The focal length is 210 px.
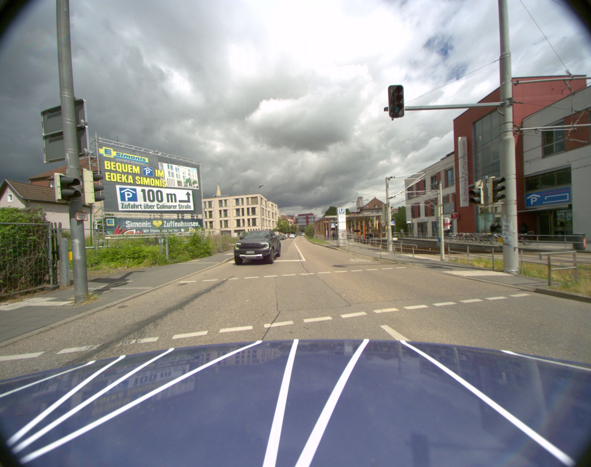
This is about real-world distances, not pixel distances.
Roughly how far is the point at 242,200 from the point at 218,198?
868cm

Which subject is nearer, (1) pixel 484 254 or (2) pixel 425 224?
(1) pixel 484 254

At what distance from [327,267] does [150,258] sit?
932 cm

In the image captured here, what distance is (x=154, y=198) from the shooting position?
1419 cm

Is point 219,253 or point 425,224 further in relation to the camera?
point 425,224

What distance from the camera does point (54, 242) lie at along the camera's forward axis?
6464mm

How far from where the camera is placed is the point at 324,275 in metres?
8.22

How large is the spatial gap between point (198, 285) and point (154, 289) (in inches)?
49.8

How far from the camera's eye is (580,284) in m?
5.78

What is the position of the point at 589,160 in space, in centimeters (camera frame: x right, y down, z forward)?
(2304, -593, 1634)

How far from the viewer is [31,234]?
19.0 feet

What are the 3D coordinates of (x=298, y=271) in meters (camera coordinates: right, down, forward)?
(0.08, 1.58, 9.27)

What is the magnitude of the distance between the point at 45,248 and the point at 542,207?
109 feet

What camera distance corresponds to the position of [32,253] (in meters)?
5.84

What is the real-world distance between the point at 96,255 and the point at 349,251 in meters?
16.9

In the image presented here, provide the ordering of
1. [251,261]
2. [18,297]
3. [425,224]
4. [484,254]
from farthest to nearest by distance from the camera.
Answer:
[425,224] > [484,254] > [251,261] > [18,297]

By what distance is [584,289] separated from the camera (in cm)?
504

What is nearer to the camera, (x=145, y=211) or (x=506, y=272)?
(x=506, y=272)

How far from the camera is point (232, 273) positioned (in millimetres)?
9363

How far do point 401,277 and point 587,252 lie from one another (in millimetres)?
14342

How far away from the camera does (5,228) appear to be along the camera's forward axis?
539 cm

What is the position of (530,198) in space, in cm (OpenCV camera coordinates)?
(2305, -369, 2044)

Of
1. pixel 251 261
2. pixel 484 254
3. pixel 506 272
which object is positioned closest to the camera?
pixel 506 272
